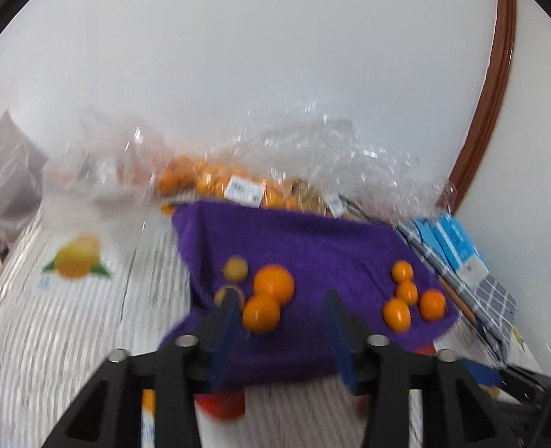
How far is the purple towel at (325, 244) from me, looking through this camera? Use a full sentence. In this image, the depth of the purple towel at (325, 244) is roughly 0.345 meters.
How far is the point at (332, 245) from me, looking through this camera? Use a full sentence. In this image, the depth of the point at (332, 245) is roughly 0.345 meters.
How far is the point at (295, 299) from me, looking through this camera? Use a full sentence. In this image, the depth of the point at (295, 299) is roughly 0.241 meters.
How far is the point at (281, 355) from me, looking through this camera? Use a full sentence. In this image, the depth of the point at (281, 355) is roughly 0.151 meters.
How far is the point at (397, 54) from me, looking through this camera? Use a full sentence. In this image, the depth of the point at (397, 54) is roughly 0.377 meters.
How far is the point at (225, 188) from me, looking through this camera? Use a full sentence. In this image, the depth of the point at (225, 188) is roughly 0.365 meters.
